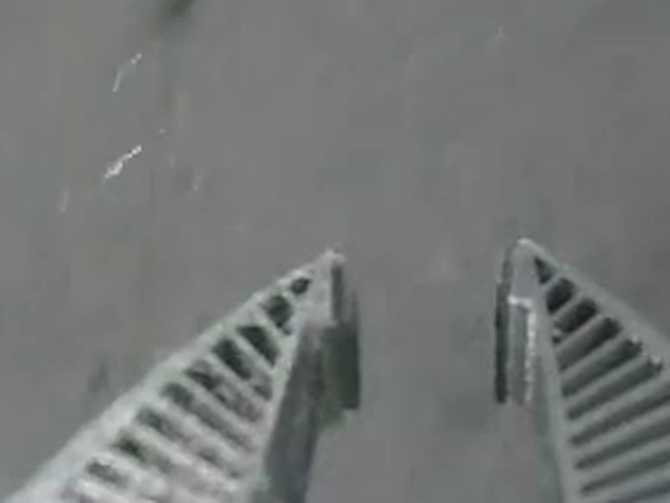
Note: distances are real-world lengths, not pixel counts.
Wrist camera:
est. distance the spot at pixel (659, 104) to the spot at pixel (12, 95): 0.136 m
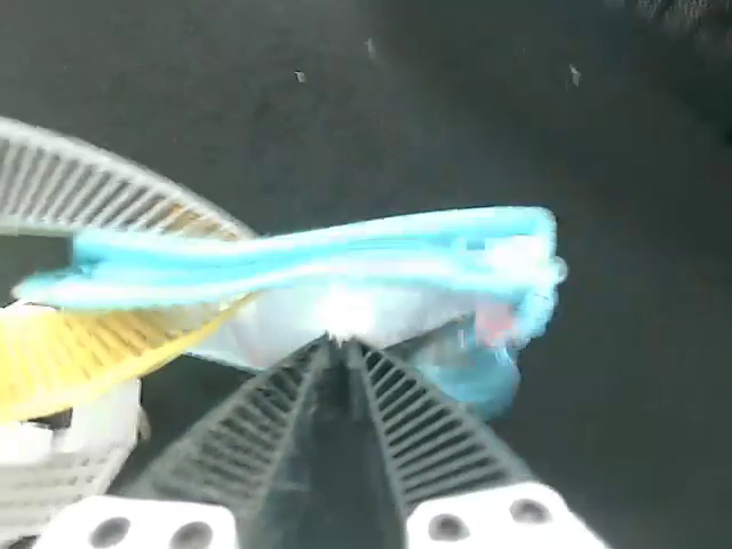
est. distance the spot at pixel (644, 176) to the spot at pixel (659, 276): 0.089 m
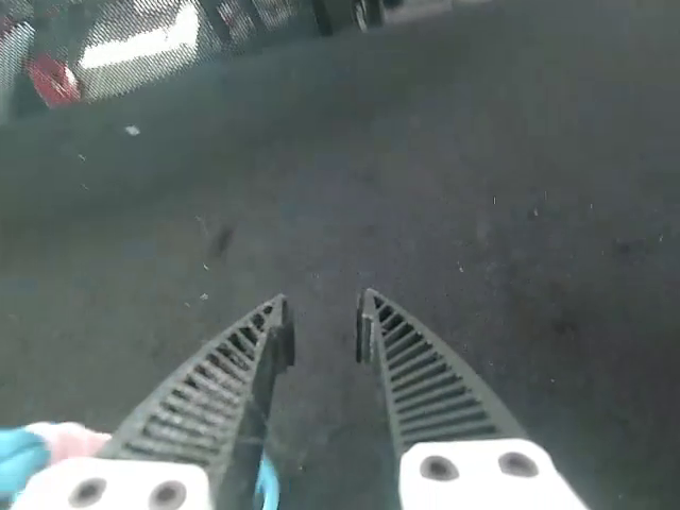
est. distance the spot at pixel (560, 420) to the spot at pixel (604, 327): 0.044 m
